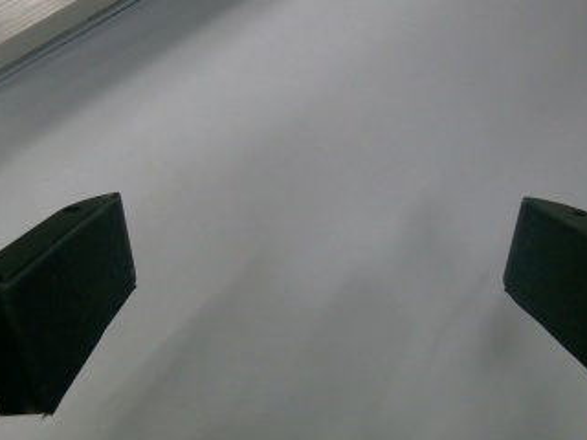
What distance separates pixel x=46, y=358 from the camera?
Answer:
~6.6cm
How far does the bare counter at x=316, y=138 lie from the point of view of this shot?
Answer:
~15.6cm
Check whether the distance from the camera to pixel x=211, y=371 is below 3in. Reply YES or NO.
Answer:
NO
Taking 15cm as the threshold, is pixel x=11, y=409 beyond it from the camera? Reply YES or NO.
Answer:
NO
